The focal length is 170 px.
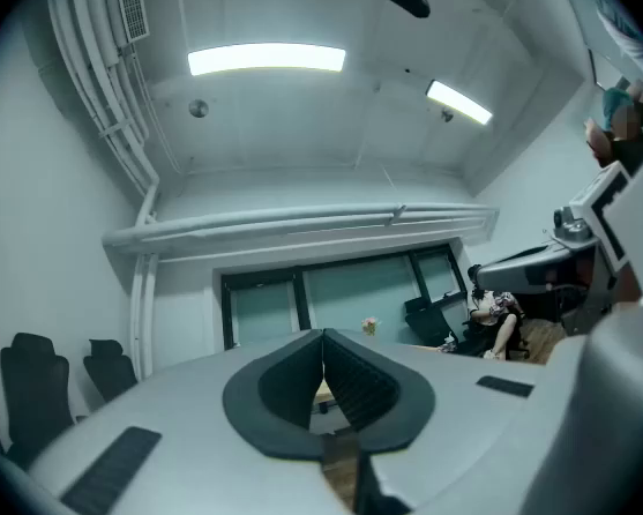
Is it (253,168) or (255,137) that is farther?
(253,168)

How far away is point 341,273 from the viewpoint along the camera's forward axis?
2.25 m

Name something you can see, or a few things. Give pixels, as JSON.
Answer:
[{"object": "ceiling lights", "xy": [268, 60]}]

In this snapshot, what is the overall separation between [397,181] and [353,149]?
33.36 inches

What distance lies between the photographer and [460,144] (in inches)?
92.00

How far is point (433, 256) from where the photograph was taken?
2.60 m

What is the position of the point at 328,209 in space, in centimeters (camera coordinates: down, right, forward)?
(-42.6, 6.1, 150.4)

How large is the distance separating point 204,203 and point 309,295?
1.64 m

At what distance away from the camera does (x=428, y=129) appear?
205.7 cm

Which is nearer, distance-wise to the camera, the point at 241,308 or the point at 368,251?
the point at 241,308

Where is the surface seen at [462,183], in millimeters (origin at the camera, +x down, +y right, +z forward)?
(-1585, 3033, 2942)

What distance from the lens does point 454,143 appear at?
2.31 meters

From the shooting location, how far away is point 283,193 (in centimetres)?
197.4

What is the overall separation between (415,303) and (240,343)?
223.2cm

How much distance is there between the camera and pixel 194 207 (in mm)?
1696

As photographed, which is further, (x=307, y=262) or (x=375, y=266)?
(x=375, y=266)

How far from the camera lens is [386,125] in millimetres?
1963

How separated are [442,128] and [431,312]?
2.83 meters
